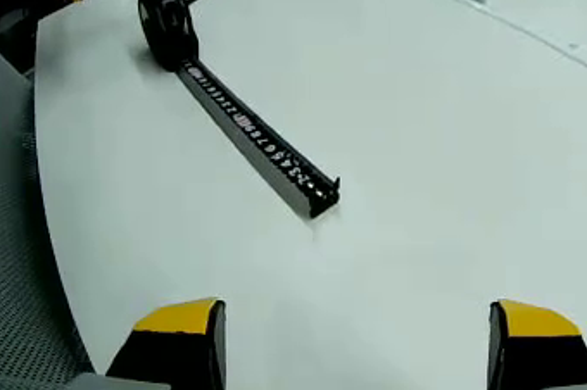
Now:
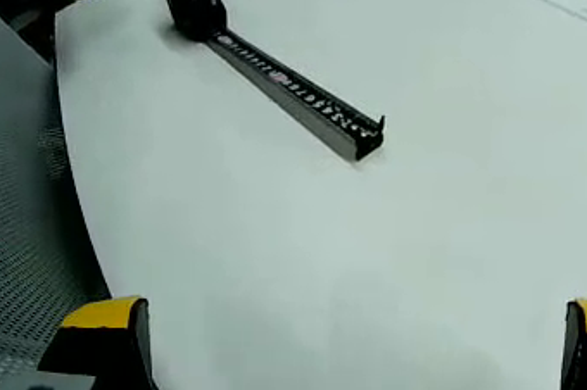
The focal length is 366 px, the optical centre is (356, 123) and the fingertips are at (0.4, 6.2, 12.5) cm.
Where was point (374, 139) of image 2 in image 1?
[328, 198]
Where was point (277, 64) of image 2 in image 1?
[241, 106]
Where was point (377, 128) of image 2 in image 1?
[332, 188]
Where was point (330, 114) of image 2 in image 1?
[288, 168]
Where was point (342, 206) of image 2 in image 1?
[294, 265]
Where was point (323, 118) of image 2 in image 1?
[281, 172]
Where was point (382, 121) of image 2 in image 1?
[337, 182]
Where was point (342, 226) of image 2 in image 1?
[292, 287]
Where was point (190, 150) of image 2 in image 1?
[154, 194]
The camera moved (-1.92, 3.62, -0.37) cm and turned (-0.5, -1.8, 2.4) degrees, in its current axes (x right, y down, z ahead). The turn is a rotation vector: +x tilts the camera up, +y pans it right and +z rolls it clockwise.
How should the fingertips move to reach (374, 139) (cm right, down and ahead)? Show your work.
In image 1: (328, 198)
Lens distortion: small
Without the rotation = (328, 198) rotated by (0.5, 1.8, -2.4) degrees = (343, 195)
Parallax in y = 195 − 139 = 56 px
Pixels from centre = 195 − 123 = 72 px
Depth = (focal length × move down − pixels from centre × move ahead) ÷ parallax = (366 × 3.62 − 72 × (-0.37)) ÷ 56 = (1324.92 − (-26.64)) ÷ 56 = 1351.56 ÷ 56 = 24.1 cm
Right of the camera = (x − centre x) × depth ÷ focal length = (374 − 356) × 24.1 ÷ 366 = 1.2 cm
Down from the camera = (y − centre y) × depth ÷ focal length = (139 − 123) × 24.1 ÷ 366 = 1.1 cm
Offset = (right, down, depth) − fingertips = (1.2, 1.1, 24.1) − (0.4, 6.2, 12.5) = (0.8, -5.1, 11.6) cm
Between the fingers? no
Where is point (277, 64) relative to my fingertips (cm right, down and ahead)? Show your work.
In image 1: (241, 106)
Lens distortion: small
Without the rotation = (241, 106) rotated by (0.5, 1.8, -2.4) degrees = (253, 108)
Parallax in y = 108 − 64 = 44 px
Pixels from centre = 108 − 123 = -15 px
Depth = (focal length × move down − pixels from centre × move ahead) ÷ parallax = (366 × 3.62 − (-15) × (-0.37)) ÷ 44 = (1324.92 − 5.55) ÷ 44 = 1319.37 ÷ 44 = 30.0 cm
Right of the camera ≈ -6.7 cm
Down from the camera ≈ -5.0 cm
Offset = (right, down, depth) − fingertips = (-6.7, -5.0, 30.0) − (0.4, 6.2, 12.5) = (-7.1, -11.2, 17.5) cm
Between the fingers? no
